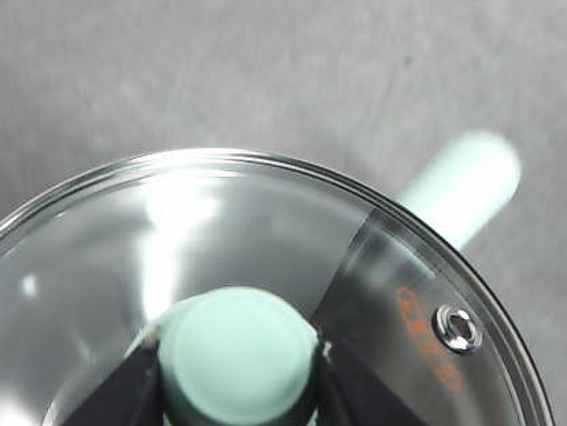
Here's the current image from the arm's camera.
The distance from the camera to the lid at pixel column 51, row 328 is 166 mm.
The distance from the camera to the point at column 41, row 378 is 163 mm.
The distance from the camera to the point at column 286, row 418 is 107 mm.
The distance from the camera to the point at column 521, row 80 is 442 mm.
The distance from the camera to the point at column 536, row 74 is 448 mm.
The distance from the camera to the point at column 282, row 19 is 440 mm.
